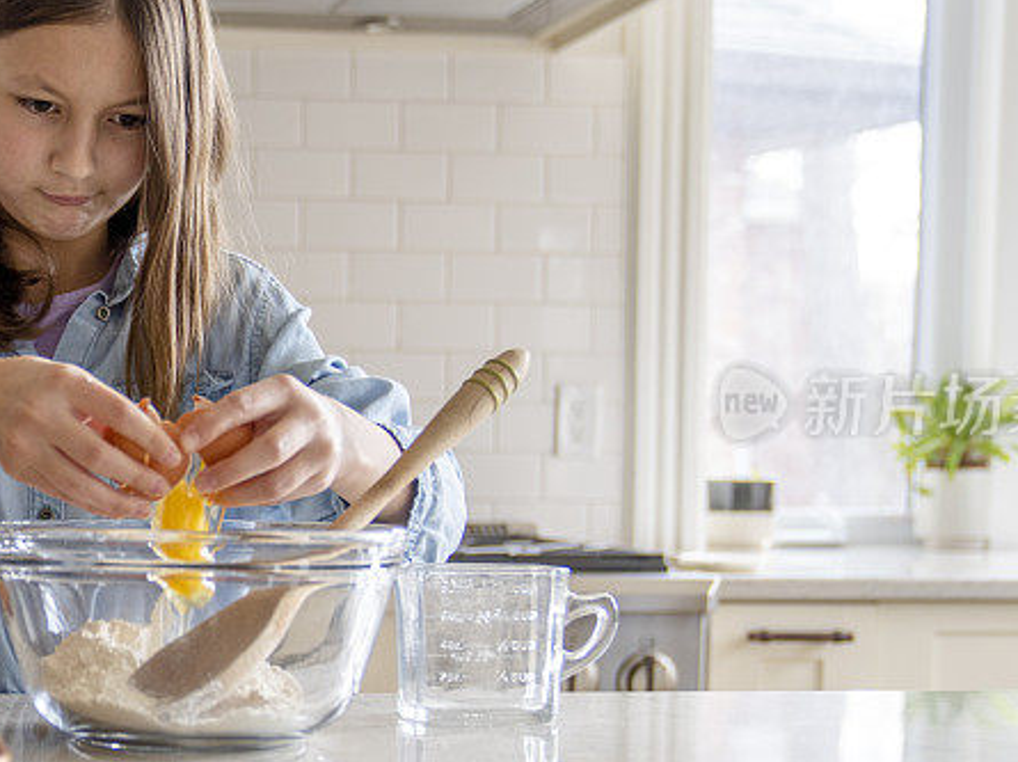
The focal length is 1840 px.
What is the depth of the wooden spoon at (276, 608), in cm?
93.1
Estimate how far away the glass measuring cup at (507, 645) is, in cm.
108.0
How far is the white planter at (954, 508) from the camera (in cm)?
330.9
